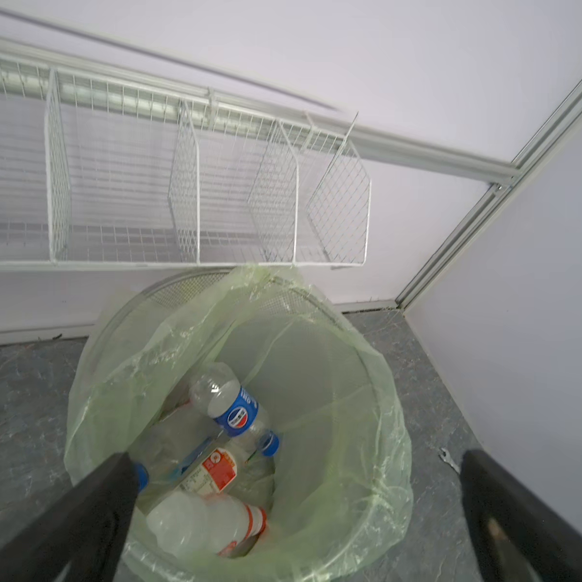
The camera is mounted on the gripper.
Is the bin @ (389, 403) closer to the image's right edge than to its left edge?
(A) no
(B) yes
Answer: (B) yes
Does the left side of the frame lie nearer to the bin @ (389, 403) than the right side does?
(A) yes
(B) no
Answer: (B) no
